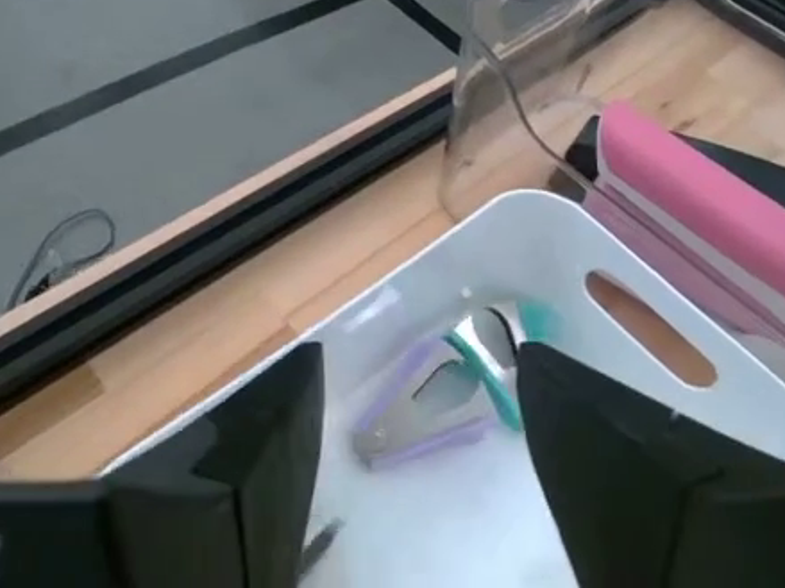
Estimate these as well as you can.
Is the pink stapler at (764, 256) leftwards compared to the claw? Answer: No.
Suppose you drive the end effector forward by 10 cm. Would you still come up short of the pink stapler at (764, 256)? Answer: Yes.
